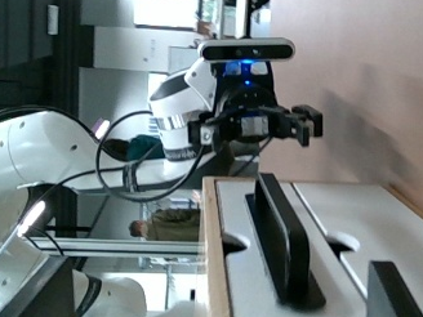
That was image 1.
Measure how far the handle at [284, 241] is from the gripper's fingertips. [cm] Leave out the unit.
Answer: 14.3
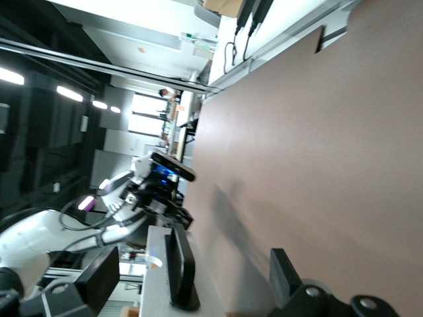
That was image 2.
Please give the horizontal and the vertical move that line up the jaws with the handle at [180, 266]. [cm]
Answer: 1.9 to the left, 4.7 down
